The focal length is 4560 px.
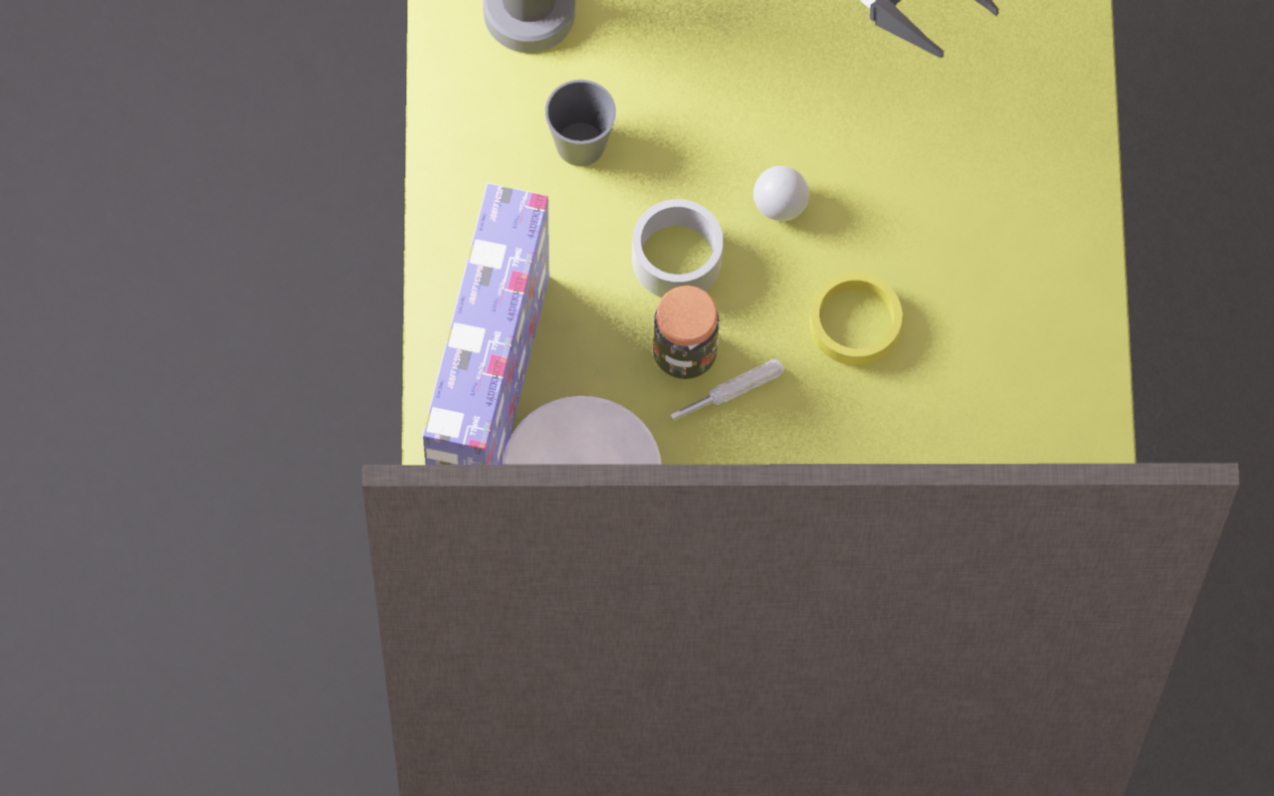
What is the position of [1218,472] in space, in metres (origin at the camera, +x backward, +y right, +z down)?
(-3.949, 0.504, 0.064)

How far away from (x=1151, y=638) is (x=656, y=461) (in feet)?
1.802

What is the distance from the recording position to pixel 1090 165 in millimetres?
4710

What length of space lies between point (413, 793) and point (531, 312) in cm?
55.5

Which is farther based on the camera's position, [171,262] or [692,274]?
[171,262]

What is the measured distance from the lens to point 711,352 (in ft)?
15.009

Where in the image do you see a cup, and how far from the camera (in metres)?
(580, 120), 4.714 metres

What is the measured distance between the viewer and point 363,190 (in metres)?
5.721

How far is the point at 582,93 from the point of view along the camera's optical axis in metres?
4.670

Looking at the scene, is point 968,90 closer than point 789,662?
No

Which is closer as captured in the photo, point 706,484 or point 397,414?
point 706,484

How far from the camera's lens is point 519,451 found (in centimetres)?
456.3

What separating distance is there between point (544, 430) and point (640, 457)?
10.0 centimetres

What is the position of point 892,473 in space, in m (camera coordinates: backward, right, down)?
(-3.945, 0.221, 0.065)

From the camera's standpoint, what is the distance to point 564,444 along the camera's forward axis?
4.581m

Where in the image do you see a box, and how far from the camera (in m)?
[491,331], 4.418 m

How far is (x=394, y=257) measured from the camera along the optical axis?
568.7 cm

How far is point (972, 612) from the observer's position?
13.933 ft

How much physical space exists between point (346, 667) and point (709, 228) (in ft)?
3.492
